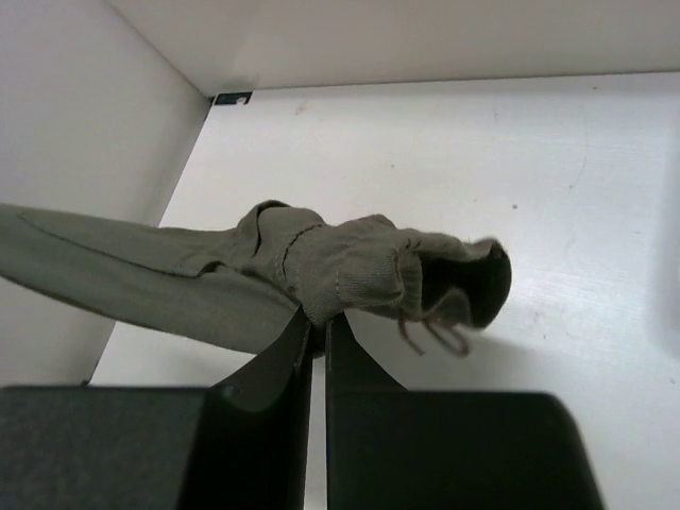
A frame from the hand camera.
the point at (107, 72) depth estimate: 0.824 m.
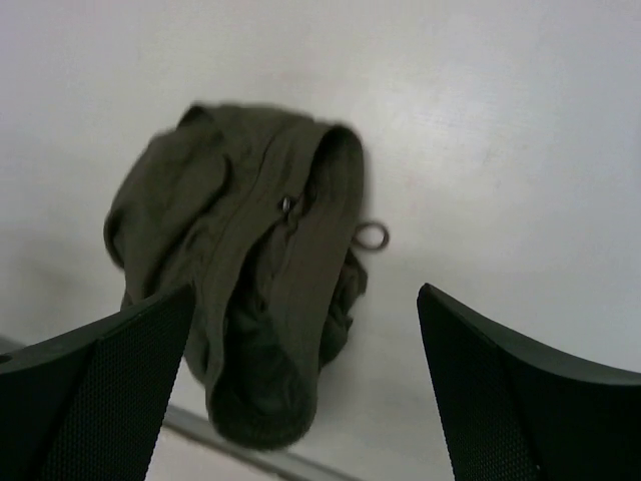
the point at (420, 28) depth estimate: 0.358 m.
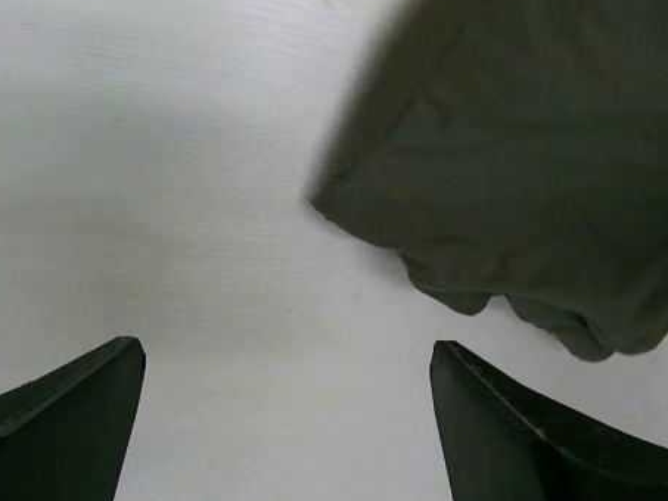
the point at (384, 444) depth estimate: 0.425 m.
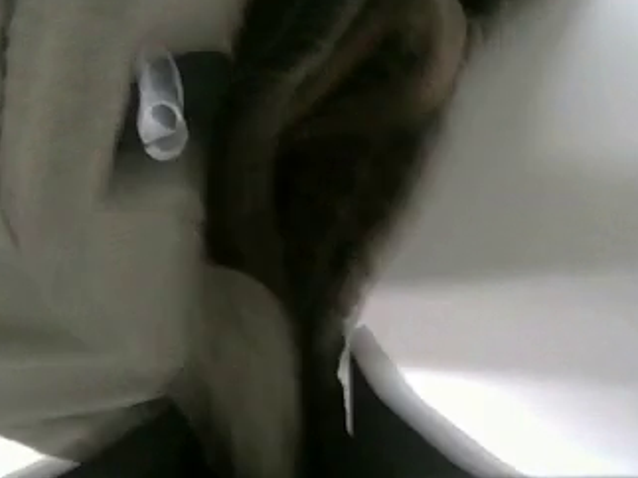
the point at (419, 269) depth estimate: 0.256 m.
